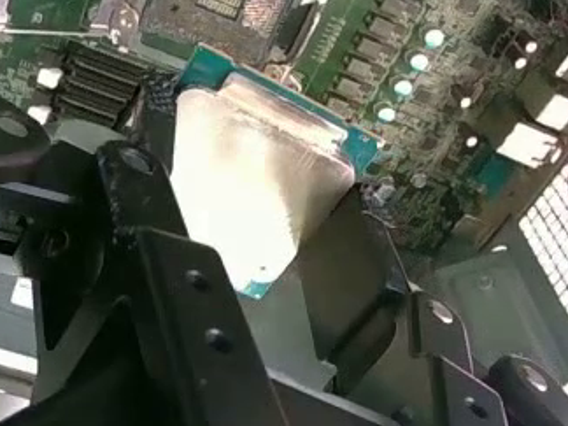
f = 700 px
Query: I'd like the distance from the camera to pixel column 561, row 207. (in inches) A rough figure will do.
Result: about 12 in
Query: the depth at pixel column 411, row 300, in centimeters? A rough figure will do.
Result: about 12 cm
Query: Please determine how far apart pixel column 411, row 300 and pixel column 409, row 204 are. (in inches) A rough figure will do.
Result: about 10 in
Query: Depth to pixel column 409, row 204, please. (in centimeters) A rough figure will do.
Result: about 37 cm
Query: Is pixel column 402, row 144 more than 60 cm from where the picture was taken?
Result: nope
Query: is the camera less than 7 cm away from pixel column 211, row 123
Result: nope
